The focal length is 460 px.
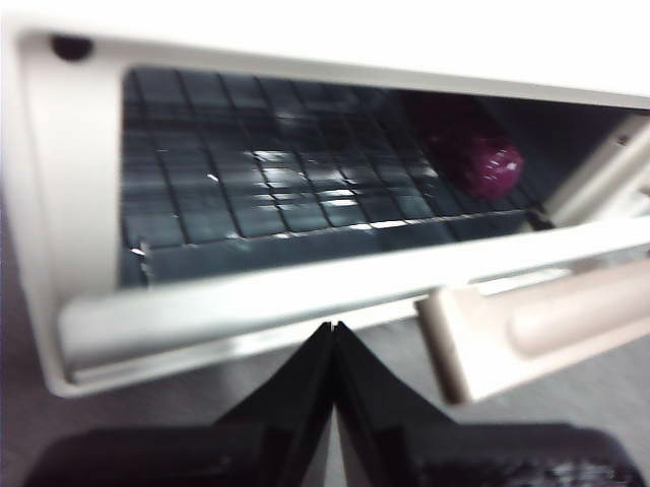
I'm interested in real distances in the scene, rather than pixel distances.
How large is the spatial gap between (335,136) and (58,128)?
0.902ft

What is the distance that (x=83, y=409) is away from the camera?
0.234 m

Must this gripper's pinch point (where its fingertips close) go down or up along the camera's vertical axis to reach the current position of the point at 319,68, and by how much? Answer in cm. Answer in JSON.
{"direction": "up", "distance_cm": 7.4}

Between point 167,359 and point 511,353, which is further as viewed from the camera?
point 167,359

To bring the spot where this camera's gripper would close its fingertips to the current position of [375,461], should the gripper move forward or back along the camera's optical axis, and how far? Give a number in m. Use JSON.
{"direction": "back", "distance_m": 0.052}

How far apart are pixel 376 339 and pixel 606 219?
0.167m

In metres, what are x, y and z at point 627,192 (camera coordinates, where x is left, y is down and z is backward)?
(-0.174, -0.031, -0.275)

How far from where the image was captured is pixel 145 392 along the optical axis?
0.249m

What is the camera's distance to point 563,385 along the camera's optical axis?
356 mm

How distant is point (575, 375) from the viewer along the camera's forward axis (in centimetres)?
36.6

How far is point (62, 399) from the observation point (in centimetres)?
23.3

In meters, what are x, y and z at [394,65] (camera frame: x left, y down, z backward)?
(-0.017, -0.049, -0.127)

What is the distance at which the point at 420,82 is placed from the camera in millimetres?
135

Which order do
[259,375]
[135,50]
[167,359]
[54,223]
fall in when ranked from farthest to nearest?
1. [259,375]
2. [167,359]
3. [54,223]
4. [135,50]

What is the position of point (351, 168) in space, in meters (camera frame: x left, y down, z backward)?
(-0.014, -0.057, -0.349)

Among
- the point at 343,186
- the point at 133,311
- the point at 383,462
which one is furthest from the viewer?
the point at 343,186

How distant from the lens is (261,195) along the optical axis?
0.308 metres

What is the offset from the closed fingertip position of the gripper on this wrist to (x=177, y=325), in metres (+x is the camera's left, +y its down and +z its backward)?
(0.054, -0.002, -0.033)

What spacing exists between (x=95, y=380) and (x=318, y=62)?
6.76 inches

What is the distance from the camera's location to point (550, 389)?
34.9cm

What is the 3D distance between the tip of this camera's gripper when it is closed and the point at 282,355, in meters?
0.174

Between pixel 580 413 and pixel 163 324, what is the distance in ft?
1.055

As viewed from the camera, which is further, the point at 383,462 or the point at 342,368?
the point at 342,368

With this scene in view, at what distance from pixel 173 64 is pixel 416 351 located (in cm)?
27.1

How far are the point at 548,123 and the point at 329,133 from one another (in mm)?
156

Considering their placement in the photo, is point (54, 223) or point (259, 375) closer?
point (54, 223)

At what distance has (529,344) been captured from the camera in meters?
0.196
